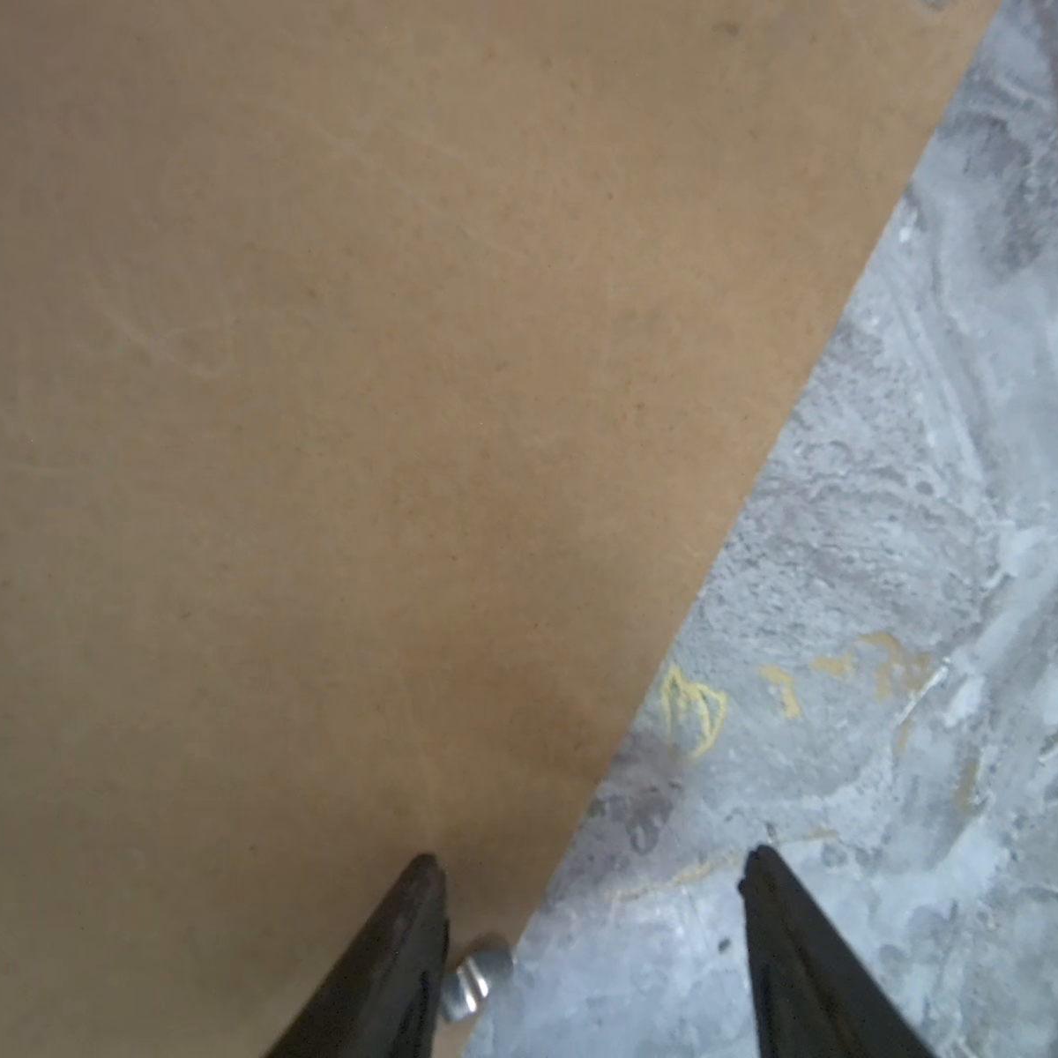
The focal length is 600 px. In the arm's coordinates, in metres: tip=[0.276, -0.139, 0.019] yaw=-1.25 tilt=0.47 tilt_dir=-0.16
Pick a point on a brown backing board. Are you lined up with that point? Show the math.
Brown backing board: at (177, 413)
Where the gripper would land: (573, 845)
Gap right in the picture ≈ -0.060 m
Gap up in the picture ≈ 0.070 m
Picture right, in the arm's axes = (cos(yaw), sin(yaw)) = (cos(-1.25), sin(-1.25)) = (0.315, -0.949)
Picture up, in the arm's axes = (-sin(yaw), cos(yaw)) = (0.949, 0.315)
Move = gap right × picture right + gap up × picture up = -0.060 × (0.315, -0.949) + 0.070 × (0.949, 0.315) = (0.048, 0.079) m
Goal = tip + move = (0.276, -0.139) + (0.048, 0.079) = (0.324, -0.060) m
Length of the move = √(0.048² + 0.079²) = 0.092 m
Lined up (within 0.02 m)? 0.092 ≥ 0.02, so no
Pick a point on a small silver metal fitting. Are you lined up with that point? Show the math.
Small silver metal fitting: at (475, 979)
Where the gripper would land: (573, 845)
Gap right in the picture ≈ -0.017 m
Gap up in the picture ≈ -0.021 m
Picture right, in the arm's axes = (cos(yaw), sin(yaw)) = (cos(-1.25), sin(-1.25)) = (0.315, -0.949)
Picture up, in the arm's axes = (-sin(yaw), cos(yaw)) = (0.949, 0.315)
Move = gap right × picture right + gap up × picture up = -0.017 × (0.315, -0.949) + (-0.021) × (0.949, 0.315) = (-0.025, 0.010) m
Goal = tip + move = (0.276, -0.139) + (-0.025, 0.010) = (0.251, -0.129) m
Length of the move = √((-0.025)² + 0.010²) = 0.027 m
Lined up (within 0.02 m)? 0.027 ≥ 0.02, so no
